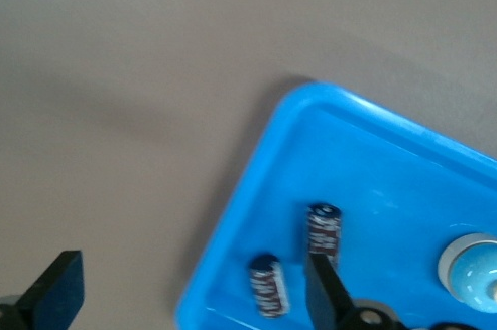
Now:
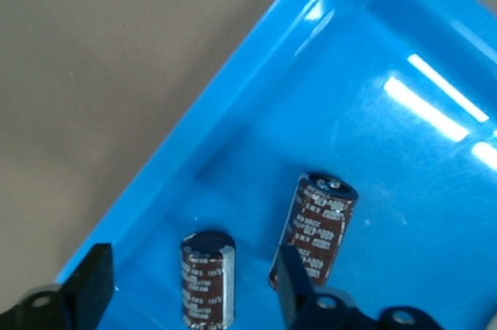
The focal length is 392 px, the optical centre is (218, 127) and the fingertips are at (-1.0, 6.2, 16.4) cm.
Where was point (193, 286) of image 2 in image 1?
[262, 291]
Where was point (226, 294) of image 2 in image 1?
[282, 291]
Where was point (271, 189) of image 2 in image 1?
[291, 220]
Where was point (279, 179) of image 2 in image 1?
[294, 213]
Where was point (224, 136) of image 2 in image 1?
[257, 198]
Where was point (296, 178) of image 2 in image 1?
[304, 210]
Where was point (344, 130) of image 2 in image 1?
[325, 176]
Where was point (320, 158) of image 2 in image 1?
[315, 195]
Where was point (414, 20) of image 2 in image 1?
[350, 115]
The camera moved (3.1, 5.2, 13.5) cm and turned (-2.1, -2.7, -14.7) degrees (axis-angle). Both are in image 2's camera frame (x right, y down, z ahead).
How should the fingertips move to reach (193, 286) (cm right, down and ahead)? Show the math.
In image 1: (262, 291)
Lens distortion: small
Corrected for the turn = (262, 291) rotated by (2.1, 2.7, 14.7) degrees = (239, 283)
Parallax in x = 239 - 193 = 46 px
Pixels from centre = 239 - 218 = 21 px
Depth = (focal length * move right - pixels from centre * move ahead) / parallax = (392 * 3.1 - 21 * 13.5) / 46 = (1215.2 - 283.5) / 46 = 931.7 / 46 = 20.3 cm
Right of the camera = (x - centre x) * depth / focal length = (193 - 218) * 20.3 / 392 = -1.3 cm
Down from the camera = (y - centre y) * depth / focal length = (286 - 127) * 20.3 / 392 = 8.2 cm
From the fingertips = (right, down, depth) - fingertips = (-1.3, 8.2, 20.3) - (-1.0, 6.2, 16.4) = (-0.3, 2.0, 3.9) cm
Between the fingers? no
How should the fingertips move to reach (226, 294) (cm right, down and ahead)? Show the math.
In image 1: (282, 291)
Lens distortion: small
Corrected for the turn = (282, 291) rotated by (2.1, 2.7, 14.7) degrees = (258, 289)
Parallax in x = 258 - 226 = 32 px
Pixels from centre = 258 - 218 = 40 px
Depth = (focal length * move right - pixels from centre * move ahead) / parallax = (392 * 3.1 - 40 * 13.5) / 32 = (1215.2 - 540) / 32 = 675.2 / 32 = 21.1 cm
Right of the camera = (x - centre x) * depth / focal length = (226 - 218) * 21.1 / 392 = 0.4 cm
Down from the camera = (y - centre y) * depth / focal length = (294 - 127) * 21.1 / 392 = 9.0 cm
From the fingertips = (right, down, depth) - fingertips = (0.4, 9.0, 21.1) - (-1.0, 6.2, 16.4) = (1.4, 2.8, 4.7) cm
Between the fingers? no
